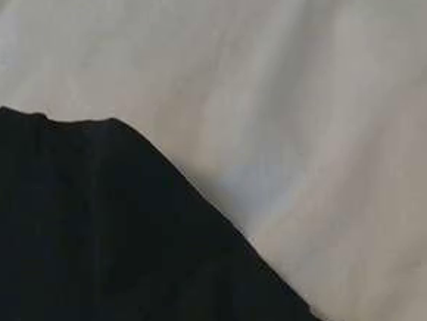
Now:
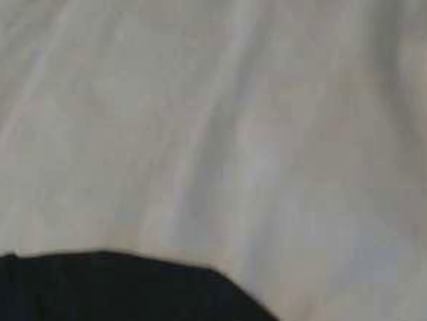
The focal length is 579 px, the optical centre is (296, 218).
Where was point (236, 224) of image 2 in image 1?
[329, 133]
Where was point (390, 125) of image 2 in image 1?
out of view
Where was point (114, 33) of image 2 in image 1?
out of view
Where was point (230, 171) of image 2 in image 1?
[325, 68]
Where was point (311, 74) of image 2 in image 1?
out of view
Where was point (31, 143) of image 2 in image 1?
out of view
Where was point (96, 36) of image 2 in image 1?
out of view
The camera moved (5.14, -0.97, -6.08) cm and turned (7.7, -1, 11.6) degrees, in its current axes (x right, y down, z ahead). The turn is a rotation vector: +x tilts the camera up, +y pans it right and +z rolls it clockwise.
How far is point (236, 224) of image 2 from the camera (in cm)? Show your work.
Match in image 1: (329, 133)
Lens distortion: small
Without the rotation = (329, 133) rotated by (-7.7, 1, -11.6) degrees = (329, 205)
Parallax in x = 329 − 236 = 93 px
Pixels from centre = 329 − 296 = 33 px
Depth = (focal length × move right − pixels from centre × move ahead) ÷ parallax = (579 × 5.14 − 33 × (-6.08)) ÷ 93 = (2976.06 − (-200.64)) ÷ 93 = 3176.7 ÷ 93 = 34.2 cm
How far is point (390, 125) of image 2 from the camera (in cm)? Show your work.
Match in image 1: out of view, so can't triangulate
Estimated depth ≈ 33.8 cm
